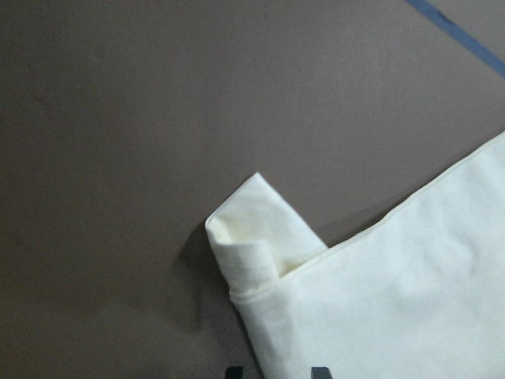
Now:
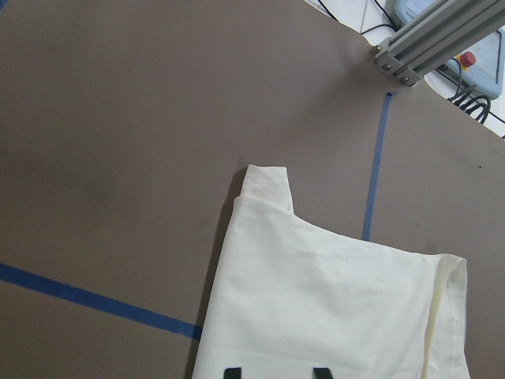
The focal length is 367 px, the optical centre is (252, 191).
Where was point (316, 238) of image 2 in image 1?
out of view
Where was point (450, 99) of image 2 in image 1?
out of view
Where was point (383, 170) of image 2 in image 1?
out of view
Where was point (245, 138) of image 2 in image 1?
out of view
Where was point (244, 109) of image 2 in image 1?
out of view
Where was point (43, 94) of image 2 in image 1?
out of view
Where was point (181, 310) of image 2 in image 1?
out of view
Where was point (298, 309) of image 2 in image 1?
out of view
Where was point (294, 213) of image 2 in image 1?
out of view
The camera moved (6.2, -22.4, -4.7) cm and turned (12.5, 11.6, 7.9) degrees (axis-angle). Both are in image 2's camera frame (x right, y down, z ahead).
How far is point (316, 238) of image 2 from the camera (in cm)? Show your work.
In image 1: out of view, so can't triangulate
Estimated depth ≈ 36.5 cm
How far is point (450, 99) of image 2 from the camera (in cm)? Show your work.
In image 1: out of view, so can't triangulate
Estimated depth ≈ 63.2 cm
